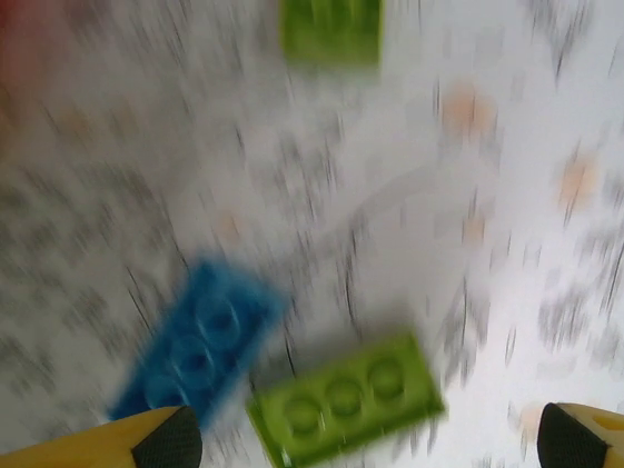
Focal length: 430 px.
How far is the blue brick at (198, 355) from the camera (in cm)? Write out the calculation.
True size ≈ 3.0 cm
Endpoints: (156, 332), (237, 378)
Size in pixels = sqrt((237 - 156)^2 + (378 - 332)^2) = 93 px
Distance = focal length * true size / size in pixels = 430 * 3.0 / 93 = 13.9 cm
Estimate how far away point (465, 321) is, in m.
0.16
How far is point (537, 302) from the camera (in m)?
0.15
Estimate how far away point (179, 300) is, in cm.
13.8
